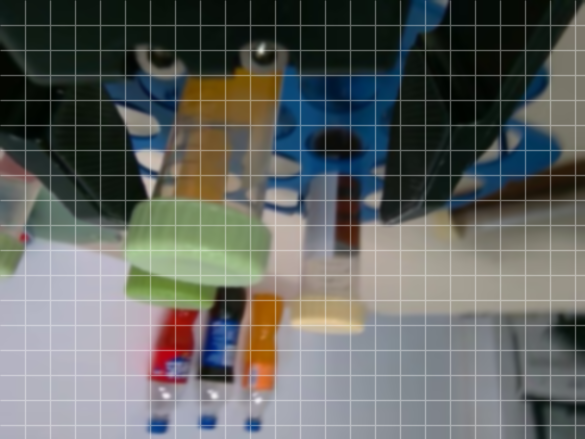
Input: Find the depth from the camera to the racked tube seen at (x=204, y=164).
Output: 3.0 in
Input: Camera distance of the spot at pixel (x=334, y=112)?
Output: 5.5 in
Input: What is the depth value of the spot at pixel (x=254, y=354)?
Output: 26.8 in
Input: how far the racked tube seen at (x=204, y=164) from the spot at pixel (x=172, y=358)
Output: 22.0 in
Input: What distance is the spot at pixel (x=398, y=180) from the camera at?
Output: 3.4 in
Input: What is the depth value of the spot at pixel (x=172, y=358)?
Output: 22.0 in
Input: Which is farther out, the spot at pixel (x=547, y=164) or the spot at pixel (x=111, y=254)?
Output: the spot at pixel (x=111, y=254)
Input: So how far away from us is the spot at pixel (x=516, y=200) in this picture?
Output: 9.5 in
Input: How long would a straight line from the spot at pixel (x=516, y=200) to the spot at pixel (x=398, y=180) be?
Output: 7.8 in
